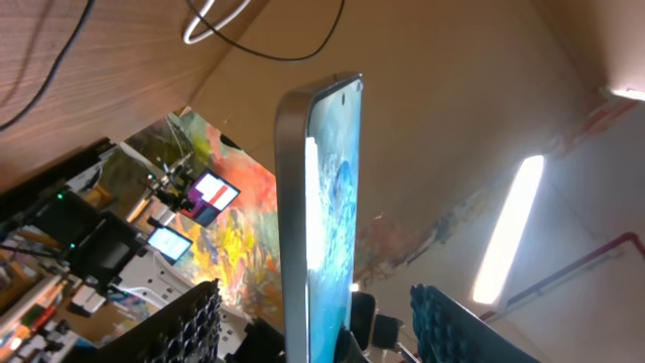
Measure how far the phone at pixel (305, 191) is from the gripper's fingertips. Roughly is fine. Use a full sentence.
Right now, the phone at pixel (305, 191) is 4 centimeters from the gripper tips.
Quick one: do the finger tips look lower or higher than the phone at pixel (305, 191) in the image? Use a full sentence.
The finger tips are lower in the image.
